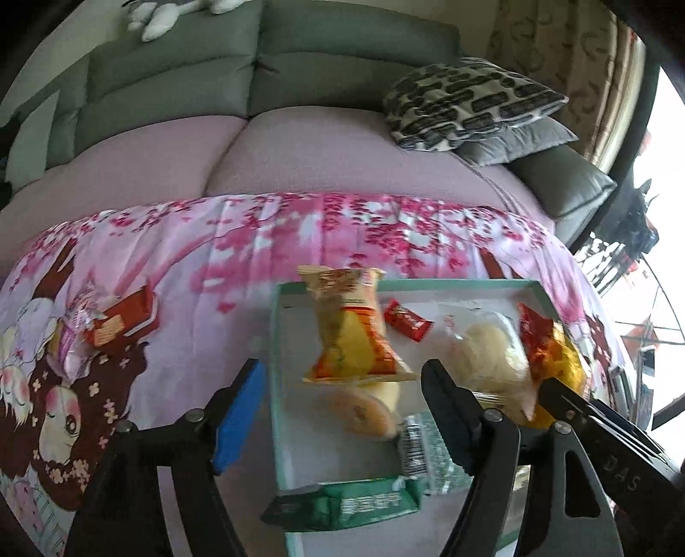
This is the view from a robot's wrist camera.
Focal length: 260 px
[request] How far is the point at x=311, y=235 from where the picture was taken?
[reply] 27.2cm
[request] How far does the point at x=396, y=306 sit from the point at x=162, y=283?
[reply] 22.1cm
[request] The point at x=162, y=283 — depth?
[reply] 21.4cm
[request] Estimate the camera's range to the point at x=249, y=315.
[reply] 20.9cm
